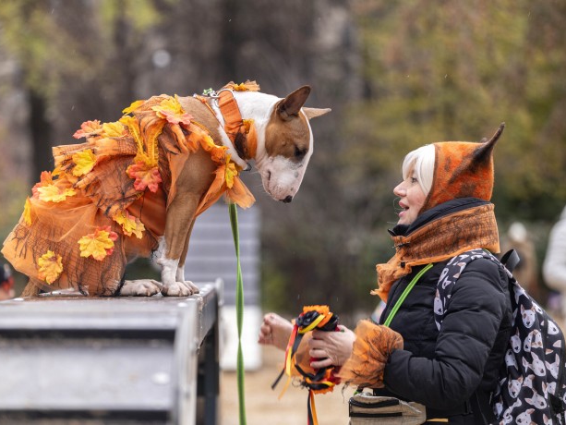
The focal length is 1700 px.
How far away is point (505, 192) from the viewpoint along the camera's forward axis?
4218 centimetres

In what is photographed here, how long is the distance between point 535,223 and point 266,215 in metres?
12.4

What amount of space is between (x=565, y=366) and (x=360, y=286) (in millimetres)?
22914

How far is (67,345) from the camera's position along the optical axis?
3.94 meters

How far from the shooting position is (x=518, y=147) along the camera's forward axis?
36.0 m

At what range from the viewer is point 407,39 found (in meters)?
28.3

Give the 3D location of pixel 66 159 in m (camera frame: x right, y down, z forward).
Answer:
(-0.86, -0.21, 6.75)

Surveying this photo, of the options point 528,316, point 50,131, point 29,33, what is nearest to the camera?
point 528,316

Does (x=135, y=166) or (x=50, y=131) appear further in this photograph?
(x=50, y=131)

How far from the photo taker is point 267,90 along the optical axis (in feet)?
107

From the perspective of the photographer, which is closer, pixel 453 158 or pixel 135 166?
pixel 453 158

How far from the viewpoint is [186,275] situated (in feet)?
70.0

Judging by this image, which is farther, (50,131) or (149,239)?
(50,131)

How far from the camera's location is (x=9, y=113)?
4832 cm

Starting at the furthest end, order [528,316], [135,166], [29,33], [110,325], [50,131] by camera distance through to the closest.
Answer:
[50,131]
[29,33]
[135,166]
[528,316]
[110,325]

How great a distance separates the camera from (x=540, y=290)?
3637 cm

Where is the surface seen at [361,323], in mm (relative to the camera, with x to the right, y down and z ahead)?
(234, 332, 5062)

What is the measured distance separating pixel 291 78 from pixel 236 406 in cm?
1446

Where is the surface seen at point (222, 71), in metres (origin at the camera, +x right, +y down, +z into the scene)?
(-1.16, -2.73, 32.88)

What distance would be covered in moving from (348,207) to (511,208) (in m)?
13.3

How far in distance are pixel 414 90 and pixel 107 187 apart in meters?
31.7

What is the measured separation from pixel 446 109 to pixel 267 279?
756 cm

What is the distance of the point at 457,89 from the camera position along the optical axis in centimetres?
3568
